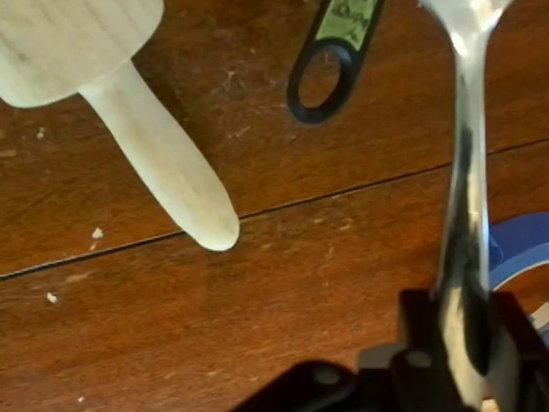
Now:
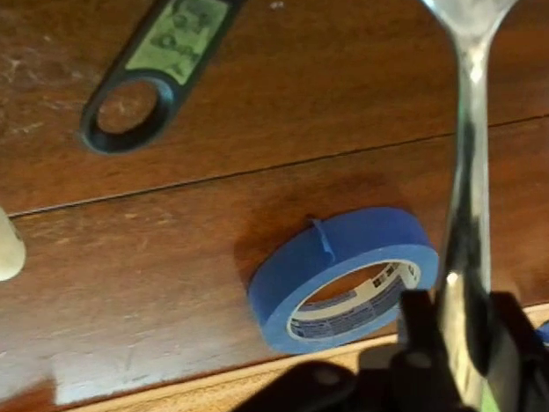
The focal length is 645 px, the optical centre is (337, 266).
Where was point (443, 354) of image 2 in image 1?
on the gripper
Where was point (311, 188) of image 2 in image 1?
hidden
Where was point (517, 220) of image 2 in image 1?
out of view
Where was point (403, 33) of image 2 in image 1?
[535, 21]
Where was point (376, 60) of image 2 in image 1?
[515, 50]
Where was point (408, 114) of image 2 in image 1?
out of view
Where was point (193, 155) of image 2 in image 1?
[366, 156]
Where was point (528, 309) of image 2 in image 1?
out of view
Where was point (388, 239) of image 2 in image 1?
out of view
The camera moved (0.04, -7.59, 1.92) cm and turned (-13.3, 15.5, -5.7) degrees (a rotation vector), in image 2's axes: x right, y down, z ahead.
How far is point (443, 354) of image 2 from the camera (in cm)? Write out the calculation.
Match in image 1: it moves with the camera, so can't triangulate
Depth by eye ≈ 13.2 cm
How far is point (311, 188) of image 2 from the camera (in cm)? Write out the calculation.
Match in image 1: hidden, so can't triangulate
Depth by eye ≈ 30.2 cm
